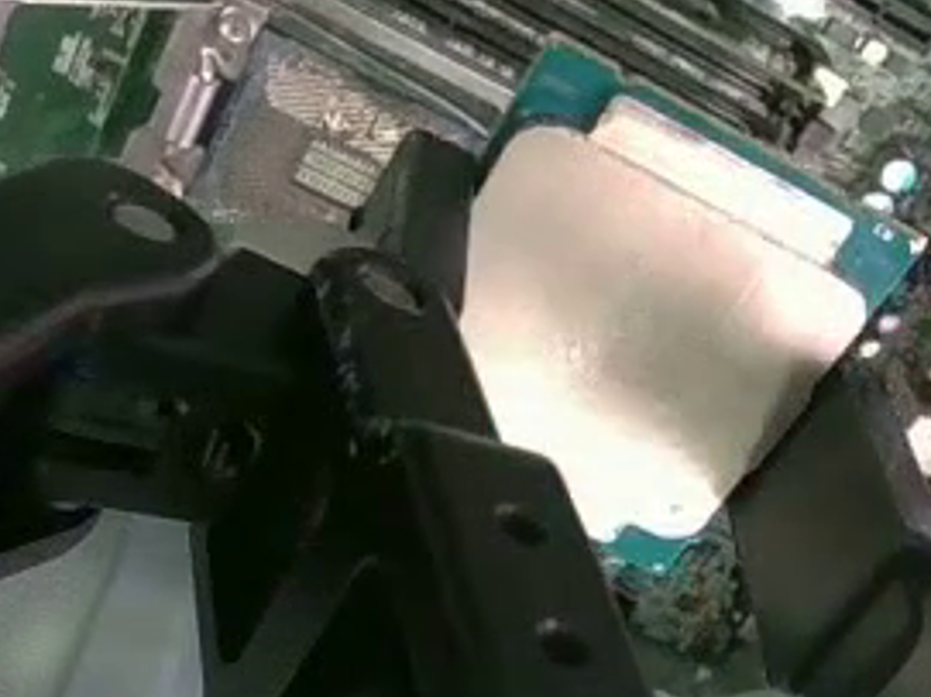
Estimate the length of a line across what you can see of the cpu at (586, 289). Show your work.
Actual size ≈ 4.1 cm
Edge pixels: (471, 224), (799, 411)
Apparent size = √((799 - 471)² + (411 - 224)²) = 378 px
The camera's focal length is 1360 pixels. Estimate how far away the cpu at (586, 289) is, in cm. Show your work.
Depth = focal length · actual size / apparent size = 1360 · 4.1 / 378 = 14.8 cm
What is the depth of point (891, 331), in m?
0.336
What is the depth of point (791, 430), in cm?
14.9
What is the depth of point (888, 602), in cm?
12.4
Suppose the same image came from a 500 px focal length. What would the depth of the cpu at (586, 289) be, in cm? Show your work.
Depth = focal length · actual size / apparent size = 500 · 4.1 / 378 = 5.4 cm
